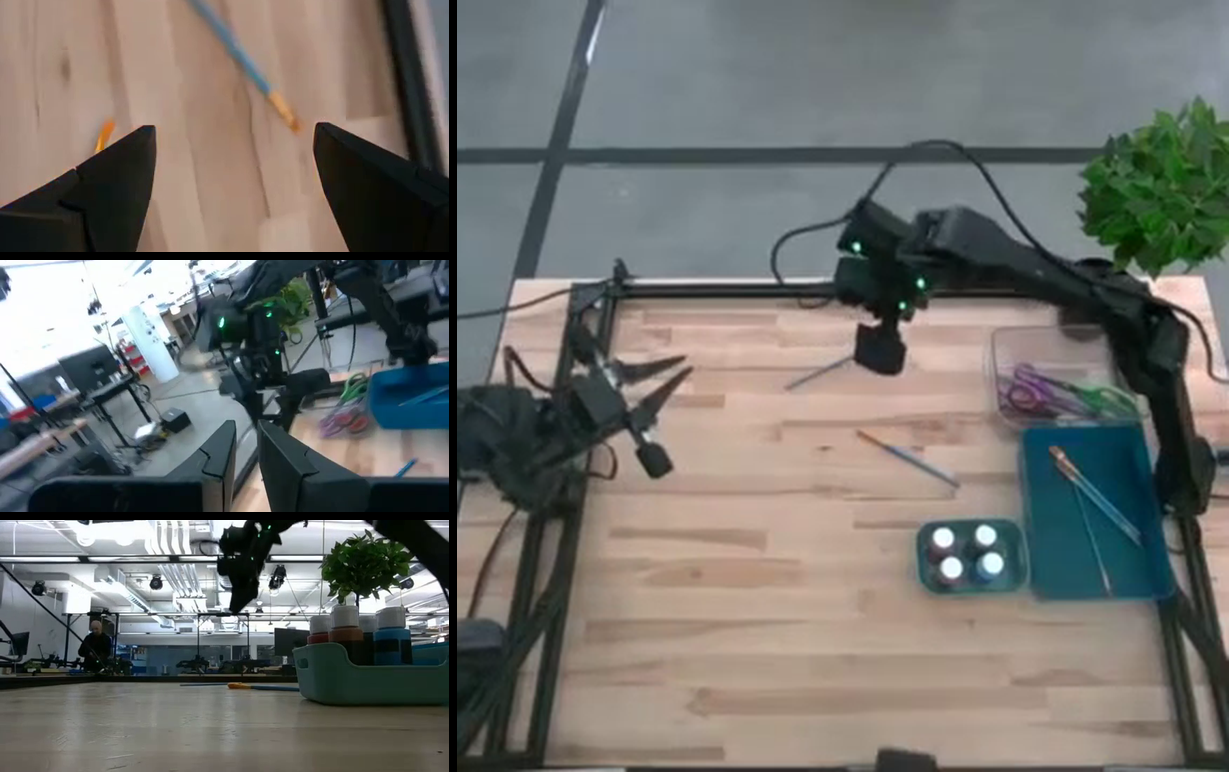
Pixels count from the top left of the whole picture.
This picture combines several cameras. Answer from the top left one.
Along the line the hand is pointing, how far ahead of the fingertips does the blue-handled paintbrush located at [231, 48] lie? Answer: Looks like 19 cm.
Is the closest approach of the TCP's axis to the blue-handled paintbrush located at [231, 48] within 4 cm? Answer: yes
